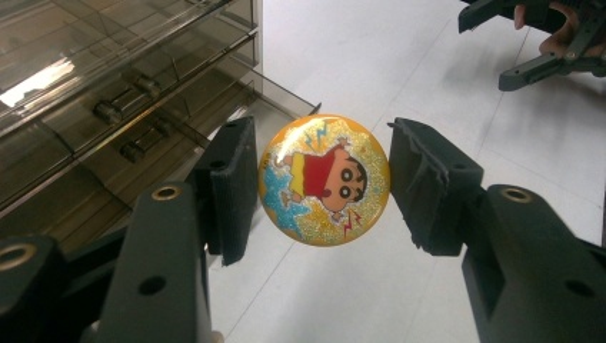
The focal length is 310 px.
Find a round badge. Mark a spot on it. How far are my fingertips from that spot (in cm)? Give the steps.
Where the fingertips would meet: pixel (316, 158), depth ≈ 10.8 cm
Round badge: pixel (325, 166), depth ≈ 9.3 cm
Forward = object depth − fingertip depth = 9.3 − 10.8 = -1.5 cm
Right of the fingertips ≈ 0.2 cm
Down from the fingertips ≈ 0.3 cm
Total distance = √(forward² + right² + down²) = √((-1.5)² + 0.2² + 0.3²) = 1.5 cm
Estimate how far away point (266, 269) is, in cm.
20.6
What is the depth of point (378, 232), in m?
0.230
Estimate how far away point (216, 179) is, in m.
0.073
